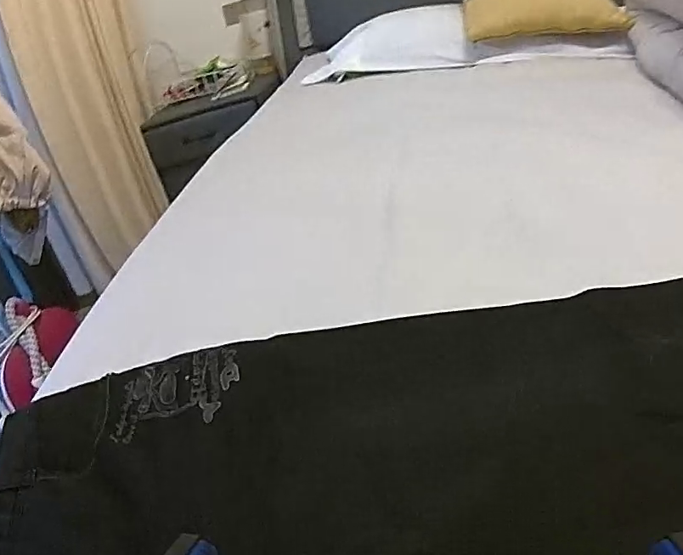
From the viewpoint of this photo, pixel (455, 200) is 53.6 cm away.
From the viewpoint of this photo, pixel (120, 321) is 50.7 cm away.
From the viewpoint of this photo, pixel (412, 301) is 40.0 cm away.
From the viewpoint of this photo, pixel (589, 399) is 27.0 cm away.
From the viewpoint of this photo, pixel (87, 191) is 158.9 cm away.
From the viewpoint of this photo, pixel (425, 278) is 42.2 cm away.
